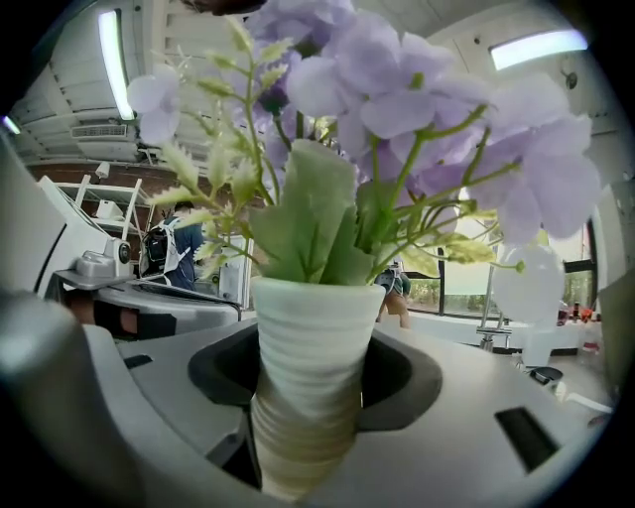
The distance between the lens and the spot at pixel (228, 292) is 5 ft.
The spot at pixel (447, 324) is at a depth of 5 ft.
The z-distance from the camera to the spot at pixel (438, 329) is 6 ft.
